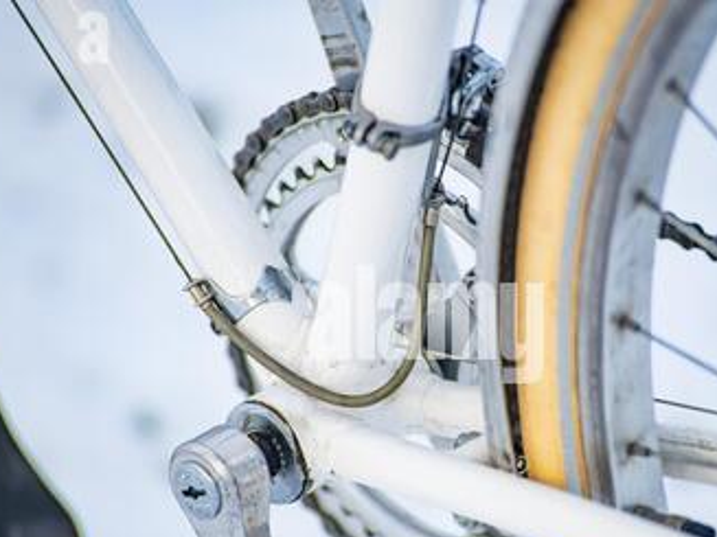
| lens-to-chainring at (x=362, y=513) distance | 37.3 inches |
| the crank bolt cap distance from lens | 29.5 inches |
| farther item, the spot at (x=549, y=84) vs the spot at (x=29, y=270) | the spot at (x=29, y=270) |
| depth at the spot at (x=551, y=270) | 28.0 inches |
